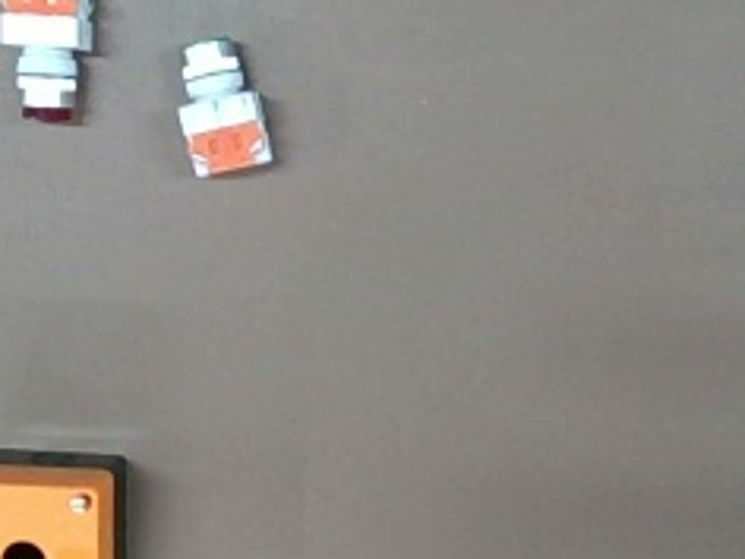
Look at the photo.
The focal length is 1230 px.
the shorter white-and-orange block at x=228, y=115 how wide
Roughly 1.5 inches
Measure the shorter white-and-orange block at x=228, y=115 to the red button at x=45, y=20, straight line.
Roughly 3.8 inches
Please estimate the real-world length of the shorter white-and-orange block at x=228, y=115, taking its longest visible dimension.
Roughly 2.4 inches
